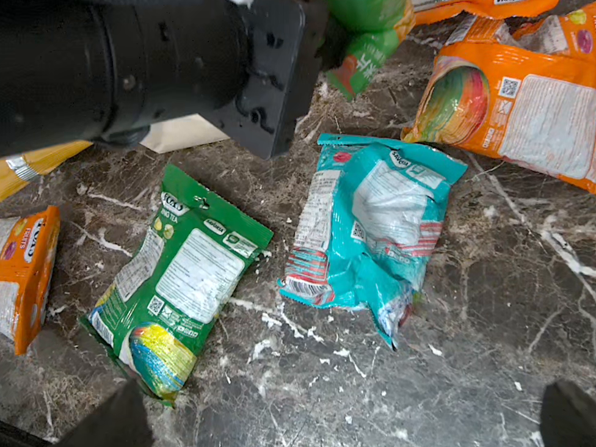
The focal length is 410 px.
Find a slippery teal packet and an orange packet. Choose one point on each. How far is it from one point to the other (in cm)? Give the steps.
Slippery teal packet: at (377, 197), depth ≈ 30.5 cm
Orange packet: at (528, 101), depth ≈ 27.5 cm
Difference across the image ≈ 11.7 cm
Depth difference = 30.5 - 27.5 = 3.0 cm
Total distance = √(difference across the image² + depth difference²) = √(11.7² + 3.0²) = 12.1 cm
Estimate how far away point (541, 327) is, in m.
0.283
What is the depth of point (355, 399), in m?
0.312
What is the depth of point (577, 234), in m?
0.289
